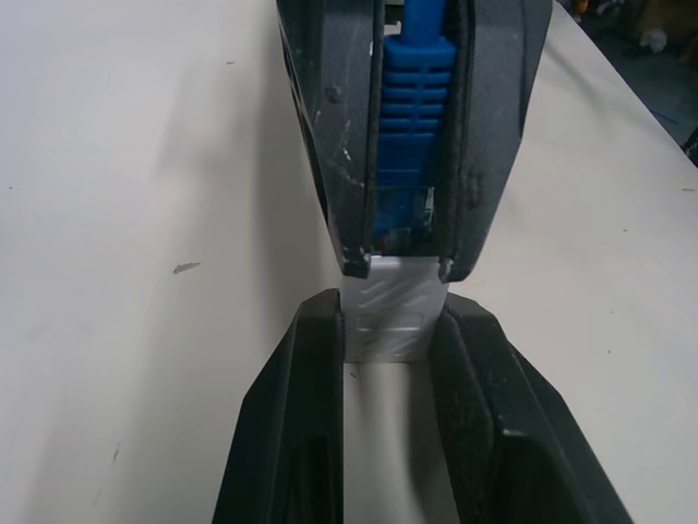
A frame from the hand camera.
1. Which object has the greater depth, the rigid white coupler at (x=386, y=310) or the point at (x=532, y=30)?
The more distant is the rigid white coupler at (x=386, y=310).
2. Of the point at (x=473, y=141) and the point at (x=404, y=333), which lies nearer to the camera?
The point at (x=473, y=141) is closest.
3. Can you tell if the point at (x=252, y=254) is closer to the camera than the point at (x=181, y=93)?
Yes
4. Depth of the point at (x=311, y=275) from the viewer?
I'd estimate 0.116 m.
